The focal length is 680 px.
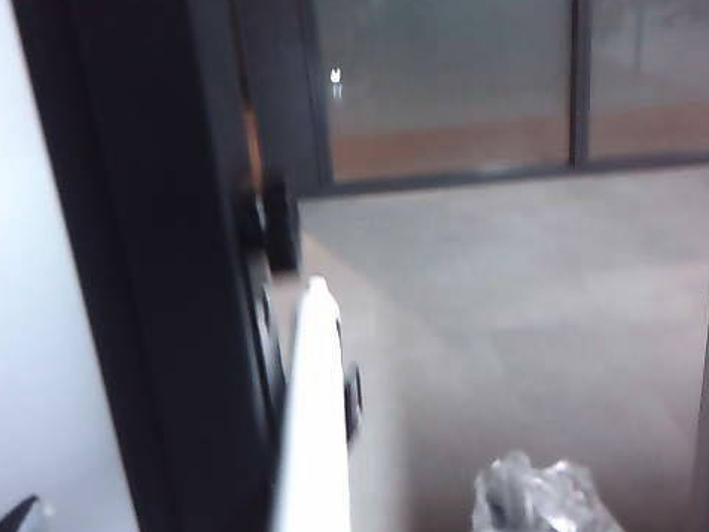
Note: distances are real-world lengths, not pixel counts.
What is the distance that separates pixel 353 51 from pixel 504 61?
56.9cm

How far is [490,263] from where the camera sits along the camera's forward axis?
222.3 cm

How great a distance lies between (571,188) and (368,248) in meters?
0.94

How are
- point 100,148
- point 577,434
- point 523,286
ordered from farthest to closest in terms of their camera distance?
point 523,286 > point 577,434 > point 100,148

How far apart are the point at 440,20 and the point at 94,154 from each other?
8.382 feet

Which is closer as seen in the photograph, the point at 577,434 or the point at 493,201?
the point at 577,434

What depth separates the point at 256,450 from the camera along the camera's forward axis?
0.15 metres

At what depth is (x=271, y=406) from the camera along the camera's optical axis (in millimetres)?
150

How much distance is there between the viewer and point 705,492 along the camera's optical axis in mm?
1103

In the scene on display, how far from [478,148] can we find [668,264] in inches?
34.45

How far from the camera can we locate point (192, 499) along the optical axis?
155 millimetres

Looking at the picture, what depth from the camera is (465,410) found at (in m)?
1.57

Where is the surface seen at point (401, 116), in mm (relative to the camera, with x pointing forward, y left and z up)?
(2644, -184, 585)

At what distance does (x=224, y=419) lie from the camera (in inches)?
5.67

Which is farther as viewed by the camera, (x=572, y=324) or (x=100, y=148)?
(x=572, y=324)

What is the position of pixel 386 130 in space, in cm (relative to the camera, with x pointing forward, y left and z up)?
(266.5, -12.7, 53.7)

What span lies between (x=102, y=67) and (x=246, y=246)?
1.64 inches

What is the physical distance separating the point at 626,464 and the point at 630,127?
1.68m

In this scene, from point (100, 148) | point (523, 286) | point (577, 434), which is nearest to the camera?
point (100, 148)

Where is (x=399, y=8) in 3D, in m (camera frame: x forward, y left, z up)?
(2.470, -0.167, 0.948)

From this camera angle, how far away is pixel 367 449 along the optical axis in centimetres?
148.0

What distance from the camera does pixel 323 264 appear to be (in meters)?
2.28
